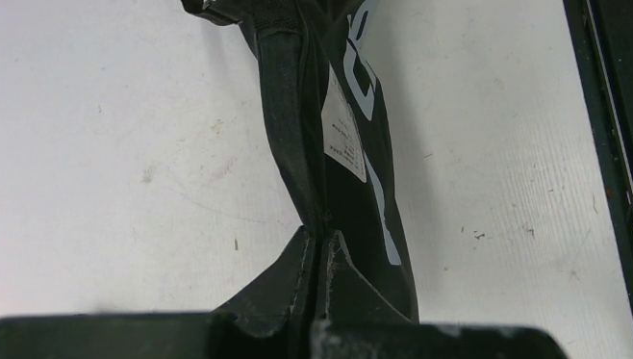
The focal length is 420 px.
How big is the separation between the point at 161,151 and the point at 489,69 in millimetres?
347

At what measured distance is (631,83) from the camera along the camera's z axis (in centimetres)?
34.4

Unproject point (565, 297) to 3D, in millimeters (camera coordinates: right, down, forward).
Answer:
(215, 102, 344)

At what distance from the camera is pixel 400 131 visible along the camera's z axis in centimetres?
39.4

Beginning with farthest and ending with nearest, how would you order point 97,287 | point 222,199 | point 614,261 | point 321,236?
point 97,287 > point 222,199 > point 614,261 > point 321,236

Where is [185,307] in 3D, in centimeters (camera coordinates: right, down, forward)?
(-13.8, 13.5, 44.1)

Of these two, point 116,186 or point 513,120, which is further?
point 116,186

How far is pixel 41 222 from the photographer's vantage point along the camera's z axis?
0.501m

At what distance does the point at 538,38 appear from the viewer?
367 millimetres

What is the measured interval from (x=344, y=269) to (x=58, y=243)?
1.638 ft

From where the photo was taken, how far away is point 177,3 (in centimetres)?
47.2

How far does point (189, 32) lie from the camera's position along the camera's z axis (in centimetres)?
46.5

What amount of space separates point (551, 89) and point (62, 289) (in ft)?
1.828

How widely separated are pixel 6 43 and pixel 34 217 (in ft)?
0.729

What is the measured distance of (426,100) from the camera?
0.390 m

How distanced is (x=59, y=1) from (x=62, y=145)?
177 millimetres

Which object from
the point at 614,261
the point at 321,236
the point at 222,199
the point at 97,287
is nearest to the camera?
the point at 321,236

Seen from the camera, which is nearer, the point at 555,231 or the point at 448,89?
the point at 555,231

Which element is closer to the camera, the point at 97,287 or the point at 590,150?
the point at 590,150

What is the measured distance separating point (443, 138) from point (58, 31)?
470 millimetres

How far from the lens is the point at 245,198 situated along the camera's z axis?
1.419ft

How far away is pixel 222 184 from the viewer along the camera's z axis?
0.441 m

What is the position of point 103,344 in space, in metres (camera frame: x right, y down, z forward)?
(-0.017, 0.013, 0.033)
